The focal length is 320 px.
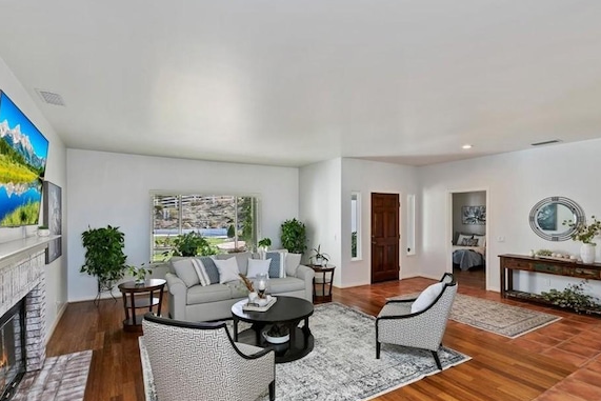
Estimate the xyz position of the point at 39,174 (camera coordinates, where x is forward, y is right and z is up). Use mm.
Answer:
(2915, -2355, 235)

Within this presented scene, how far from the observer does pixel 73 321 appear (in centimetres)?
454

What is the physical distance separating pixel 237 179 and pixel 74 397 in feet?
16.8

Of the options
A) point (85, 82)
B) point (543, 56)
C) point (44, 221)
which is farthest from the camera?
point (44, 221)

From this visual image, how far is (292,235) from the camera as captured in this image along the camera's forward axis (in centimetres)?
718

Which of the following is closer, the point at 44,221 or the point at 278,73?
the point at 278,73

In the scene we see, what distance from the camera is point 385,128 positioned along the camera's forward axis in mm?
4397

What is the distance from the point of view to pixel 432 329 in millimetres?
3069

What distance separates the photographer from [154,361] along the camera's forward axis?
215 centimetres

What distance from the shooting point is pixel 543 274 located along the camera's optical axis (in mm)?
5554

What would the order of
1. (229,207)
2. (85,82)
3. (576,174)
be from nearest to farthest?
(85,82), (576,174), (229,207)

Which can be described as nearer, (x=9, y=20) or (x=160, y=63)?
(x=9, y=20)

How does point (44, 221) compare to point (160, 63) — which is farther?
point (44, 221)

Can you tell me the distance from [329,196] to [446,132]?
9.39 feet

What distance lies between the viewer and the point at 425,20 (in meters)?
1.94

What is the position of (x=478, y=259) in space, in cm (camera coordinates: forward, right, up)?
(850, 472, -157)

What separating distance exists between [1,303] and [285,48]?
97.7 inches

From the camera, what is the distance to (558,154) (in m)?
5.45

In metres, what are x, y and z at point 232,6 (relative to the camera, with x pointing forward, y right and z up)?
(1.80, -0.38, 1.07)

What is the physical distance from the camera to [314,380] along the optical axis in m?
2.86

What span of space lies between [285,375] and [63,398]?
183 centimetres

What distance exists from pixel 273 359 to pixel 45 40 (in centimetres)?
276

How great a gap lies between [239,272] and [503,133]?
4407 mm
